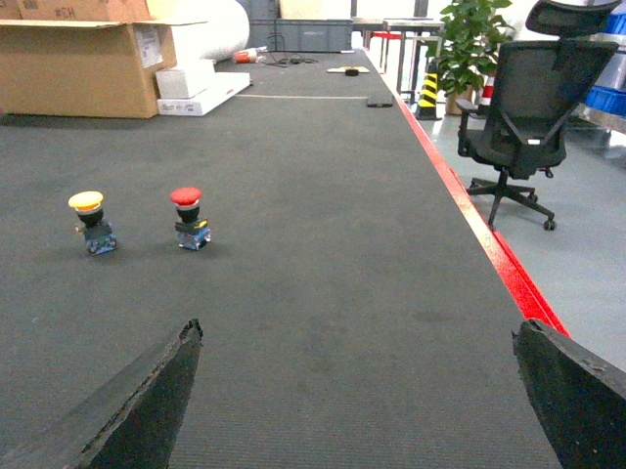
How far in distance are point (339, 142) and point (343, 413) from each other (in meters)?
0.76

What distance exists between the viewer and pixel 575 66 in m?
1.77

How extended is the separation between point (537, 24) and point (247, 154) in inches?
61.60

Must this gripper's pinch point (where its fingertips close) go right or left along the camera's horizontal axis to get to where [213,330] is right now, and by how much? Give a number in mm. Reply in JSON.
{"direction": "left", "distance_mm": 117}

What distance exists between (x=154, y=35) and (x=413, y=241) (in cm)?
102.9

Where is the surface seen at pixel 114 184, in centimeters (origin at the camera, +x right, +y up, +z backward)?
(-38.6, 11.3, -74.1)

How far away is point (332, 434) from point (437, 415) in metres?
0.09

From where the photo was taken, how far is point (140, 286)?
1.528 feet

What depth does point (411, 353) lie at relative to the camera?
0.38 metres

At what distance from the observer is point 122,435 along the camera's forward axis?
0.218 ft

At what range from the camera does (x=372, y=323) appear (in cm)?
41.5

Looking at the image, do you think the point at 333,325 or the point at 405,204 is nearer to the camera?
the point at 333,325

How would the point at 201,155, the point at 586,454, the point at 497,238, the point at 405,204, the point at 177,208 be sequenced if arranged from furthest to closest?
the point at 201,155, the point at 405,204, the point at 497,238, the point at 177,208, the point at 586,454

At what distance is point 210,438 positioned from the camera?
30.6 centimetres

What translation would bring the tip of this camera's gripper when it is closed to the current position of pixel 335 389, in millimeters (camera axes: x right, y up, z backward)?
(5, -105, -242)

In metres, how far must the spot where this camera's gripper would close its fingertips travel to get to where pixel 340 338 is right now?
0.30

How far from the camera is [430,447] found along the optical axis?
302 millimetres

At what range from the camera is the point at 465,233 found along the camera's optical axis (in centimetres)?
59.2

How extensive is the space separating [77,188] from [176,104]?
0.54 m

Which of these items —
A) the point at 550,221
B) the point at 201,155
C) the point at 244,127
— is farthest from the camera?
the point at 550,221

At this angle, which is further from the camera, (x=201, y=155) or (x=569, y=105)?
(x=569, y=105)

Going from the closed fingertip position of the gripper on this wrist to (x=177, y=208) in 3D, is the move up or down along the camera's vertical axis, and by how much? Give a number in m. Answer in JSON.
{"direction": "up", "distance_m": 0.068}

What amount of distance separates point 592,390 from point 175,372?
0.279 feet

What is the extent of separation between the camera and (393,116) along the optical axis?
1176 mm

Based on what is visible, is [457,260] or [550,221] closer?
[457,260]

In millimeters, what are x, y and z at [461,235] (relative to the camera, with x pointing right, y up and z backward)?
(211, 11, -583)

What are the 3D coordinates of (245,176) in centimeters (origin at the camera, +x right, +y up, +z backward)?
(-14.5, 13.4, -78.0)
